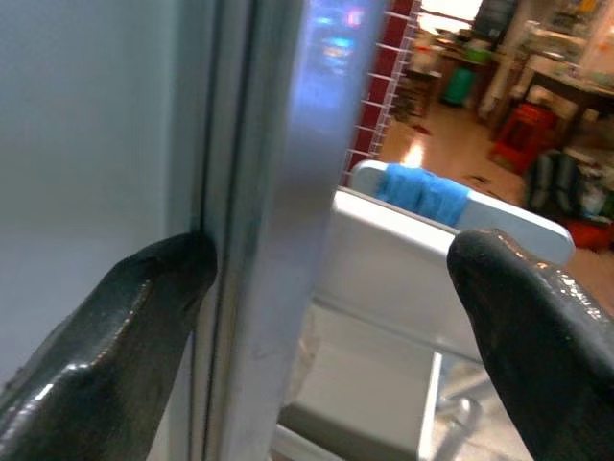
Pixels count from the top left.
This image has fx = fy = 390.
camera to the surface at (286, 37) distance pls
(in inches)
Approx. 3.0 inches.
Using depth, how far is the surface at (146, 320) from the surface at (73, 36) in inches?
Approx. 2.4 inches.
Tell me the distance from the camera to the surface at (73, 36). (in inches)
Approx. 3.2 inches.
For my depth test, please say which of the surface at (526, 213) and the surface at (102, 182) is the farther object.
The surface at (526, 213).
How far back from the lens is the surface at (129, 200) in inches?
Approx. 4.0 inches.
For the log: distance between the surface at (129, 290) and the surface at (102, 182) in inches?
Approx. 1.8 inches.
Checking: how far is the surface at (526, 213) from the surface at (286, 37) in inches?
Approx. 23.9 inches.
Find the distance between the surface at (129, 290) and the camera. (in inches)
Approx. 2.6 inches.
